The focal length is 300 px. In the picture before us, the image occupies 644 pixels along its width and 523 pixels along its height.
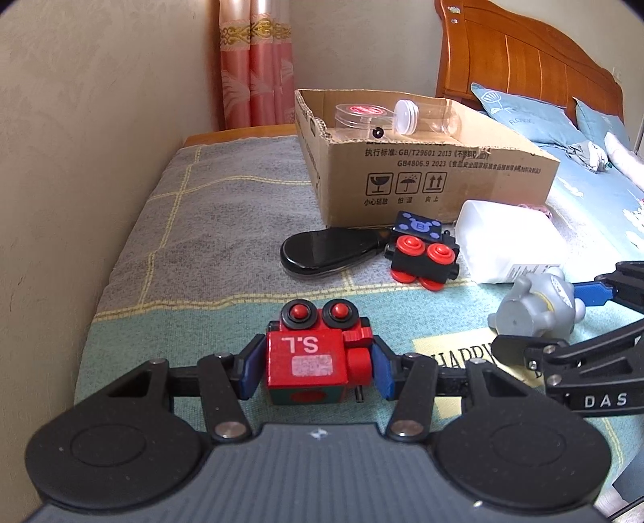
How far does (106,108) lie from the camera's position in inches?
7.57

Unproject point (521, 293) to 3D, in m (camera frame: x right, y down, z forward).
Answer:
(0.119, 0.014, 0.147)

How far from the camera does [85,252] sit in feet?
0.584

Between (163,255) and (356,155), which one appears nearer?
(356,155)

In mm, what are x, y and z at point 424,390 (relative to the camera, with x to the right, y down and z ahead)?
(30, 34, 76)

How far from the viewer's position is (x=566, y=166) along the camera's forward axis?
753 mm

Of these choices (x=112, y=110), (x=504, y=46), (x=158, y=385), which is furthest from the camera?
(x=504, y=46)

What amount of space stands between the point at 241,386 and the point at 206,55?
0.710 metres

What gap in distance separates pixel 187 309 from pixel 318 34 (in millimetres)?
1356

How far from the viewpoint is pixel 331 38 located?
3.412 feet

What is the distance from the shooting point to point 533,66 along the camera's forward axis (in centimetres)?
99.2

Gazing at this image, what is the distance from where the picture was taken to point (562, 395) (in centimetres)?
8.9

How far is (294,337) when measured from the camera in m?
0.132

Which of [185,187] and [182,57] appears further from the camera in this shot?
[182,57]

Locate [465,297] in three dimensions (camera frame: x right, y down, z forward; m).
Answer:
(0.104, 0.019, 0.195)

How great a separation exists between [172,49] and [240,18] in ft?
0.898

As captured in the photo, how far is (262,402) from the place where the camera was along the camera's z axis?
141 mm

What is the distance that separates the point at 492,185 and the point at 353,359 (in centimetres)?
20.6

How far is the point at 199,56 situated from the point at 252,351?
62.9 centimetres

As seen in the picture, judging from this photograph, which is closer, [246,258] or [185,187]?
[246,258]

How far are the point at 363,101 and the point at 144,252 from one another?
35.2 centimetres

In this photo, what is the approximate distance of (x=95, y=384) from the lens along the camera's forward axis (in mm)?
138

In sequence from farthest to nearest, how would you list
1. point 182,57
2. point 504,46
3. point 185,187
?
point 504,46
point 182,57
point 185,187
